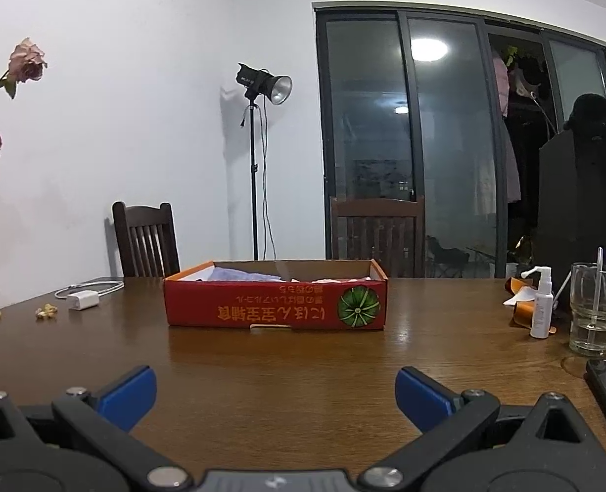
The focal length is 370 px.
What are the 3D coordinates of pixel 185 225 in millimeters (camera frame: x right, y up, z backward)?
(-550, 102, -1678)

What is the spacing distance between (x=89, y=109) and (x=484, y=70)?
2319mm

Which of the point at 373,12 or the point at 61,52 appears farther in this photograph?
the point at 373,12

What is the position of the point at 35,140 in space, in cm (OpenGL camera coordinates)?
(-67.7, 29.5, -73.7)

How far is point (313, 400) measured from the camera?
30.4 cm

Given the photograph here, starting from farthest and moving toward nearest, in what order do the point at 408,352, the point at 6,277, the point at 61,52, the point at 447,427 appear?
the point at 61,52
the point at 6,277
the point at 408,352
the point at 447,427

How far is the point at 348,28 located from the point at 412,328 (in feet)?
7.628

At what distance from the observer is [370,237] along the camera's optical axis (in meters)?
1.629

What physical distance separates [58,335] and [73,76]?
818 mm

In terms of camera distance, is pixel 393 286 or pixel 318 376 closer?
pixel 318 376

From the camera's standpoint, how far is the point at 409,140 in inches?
87.49

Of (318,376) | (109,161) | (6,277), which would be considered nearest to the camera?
(318,376)

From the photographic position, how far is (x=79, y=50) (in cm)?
86.1

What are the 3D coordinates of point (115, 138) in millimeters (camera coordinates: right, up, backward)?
(-627, 381, -1103)

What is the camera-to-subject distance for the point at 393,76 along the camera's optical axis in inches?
86.30

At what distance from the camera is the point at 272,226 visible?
7.343ft

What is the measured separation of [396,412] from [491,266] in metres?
2.270

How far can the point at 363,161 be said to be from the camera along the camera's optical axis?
228.4 cm

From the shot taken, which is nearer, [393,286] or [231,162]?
[393,286]

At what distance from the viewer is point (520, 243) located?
2.873m

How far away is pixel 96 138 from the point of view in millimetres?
1002

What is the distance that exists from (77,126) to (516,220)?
318.8 centimetres

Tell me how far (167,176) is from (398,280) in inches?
43.20
